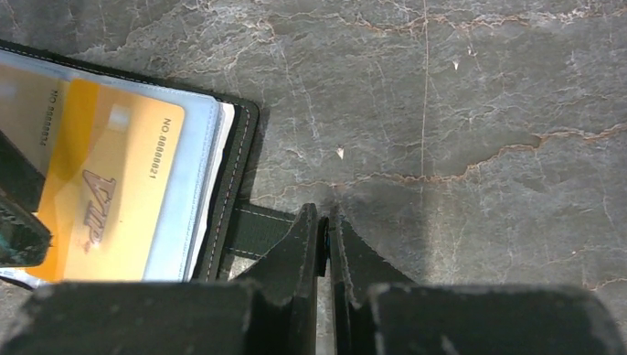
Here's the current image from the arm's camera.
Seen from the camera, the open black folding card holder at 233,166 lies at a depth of 16.1 centimetres.
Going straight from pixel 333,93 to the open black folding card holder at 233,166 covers 5.0 centimetres.
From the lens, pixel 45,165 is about 17.1 centimetres away.
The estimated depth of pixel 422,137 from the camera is 15.4 centimetres.
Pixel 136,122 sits 16.2 centimetres from the camera.
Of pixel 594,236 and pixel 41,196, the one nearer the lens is pixel 594,236.
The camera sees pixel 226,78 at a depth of 16.8 centimetres.
